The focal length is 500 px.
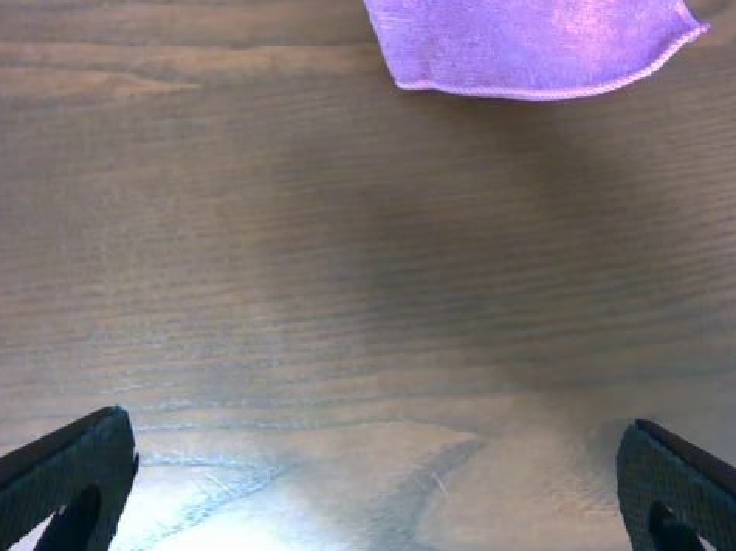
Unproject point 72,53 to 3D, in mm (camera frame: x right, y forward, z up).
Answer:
(-146, 246, 110)

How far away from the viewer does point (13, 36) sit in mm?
247

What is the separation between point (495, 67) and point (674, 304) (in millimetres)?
138

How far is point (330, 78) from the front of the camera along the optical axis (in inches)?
9.79

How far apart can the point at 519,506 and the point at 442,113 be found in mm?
183

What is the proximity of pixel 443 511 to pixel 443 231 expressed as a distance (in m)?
0.12

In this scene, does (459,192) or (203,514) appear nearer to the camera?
(203,514)

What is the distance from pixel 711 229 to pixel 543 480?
14.5cm

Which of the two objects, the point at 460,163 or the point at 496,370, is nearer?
the point at 496,370

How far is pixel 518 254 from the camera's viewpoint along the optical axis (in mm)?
233

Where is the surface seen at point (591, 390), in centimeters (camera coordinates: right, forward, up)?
(9.8, 22.0, -5.1)

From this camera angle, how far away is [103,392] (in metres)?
0.21

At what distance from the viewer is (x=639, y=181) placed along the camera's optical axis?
243 millimetres

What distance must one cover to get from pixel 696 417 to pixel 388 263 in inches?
6.01

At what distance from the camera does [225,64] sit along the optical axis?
248mm

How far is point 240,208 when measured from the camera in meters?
0.23

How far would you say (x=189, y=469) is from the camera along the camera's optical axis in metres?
0.21

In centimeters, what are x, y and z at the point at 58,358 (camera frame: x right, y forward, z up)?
(-13.3, 21.5, -3.5)

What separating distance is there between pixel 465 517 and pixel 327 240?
0.13m

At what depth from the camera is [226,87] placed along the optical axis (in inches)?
9.66
